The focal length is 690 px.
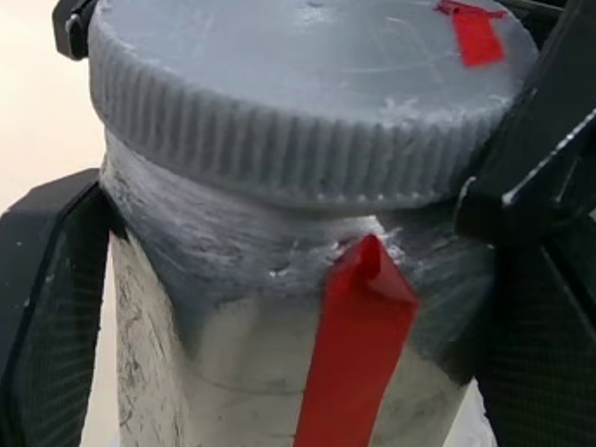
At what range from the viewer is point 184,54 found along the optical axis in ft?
0.222

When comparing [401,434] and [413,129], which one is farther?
[401,434]

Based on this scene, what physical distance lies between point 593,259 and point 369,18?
0.037 meters

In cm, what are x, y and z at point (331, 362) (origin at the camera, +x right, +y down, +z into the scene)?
(0.3, 1.4, 7.4)

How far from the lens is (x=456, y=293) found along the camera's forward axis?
0.256 feet

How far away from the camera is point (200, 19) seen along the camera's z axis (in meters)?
0.076

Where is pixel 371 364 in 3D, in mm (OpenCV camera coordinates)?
(7, 15, 74)

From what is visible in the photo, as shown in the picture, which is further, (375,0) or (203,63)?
(375,0)

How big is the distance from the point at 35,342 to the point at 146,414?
4.0cm

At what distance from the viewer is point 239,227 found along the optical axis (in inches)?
2.68

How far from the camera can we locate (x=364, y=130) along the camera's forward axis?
61 millimetres

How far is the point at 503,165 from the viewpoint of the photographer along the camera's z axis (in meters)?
0.063

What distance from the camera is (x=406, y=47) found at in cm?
7.6

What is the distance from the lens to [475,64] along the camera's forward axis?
0.075 meters

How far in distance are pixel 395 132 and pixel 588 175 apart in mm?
21

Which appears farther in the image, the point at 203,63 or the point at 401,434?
the point at 401,434

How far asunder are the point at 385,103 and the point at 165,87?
0.021 meters

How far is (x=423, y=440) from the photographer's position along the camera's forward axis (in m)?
0.093

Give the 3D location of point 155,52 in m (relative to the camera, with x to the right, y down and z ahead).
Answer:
(-0.015, -0.017, 0.067)

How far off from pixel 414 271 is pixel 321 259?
11mm
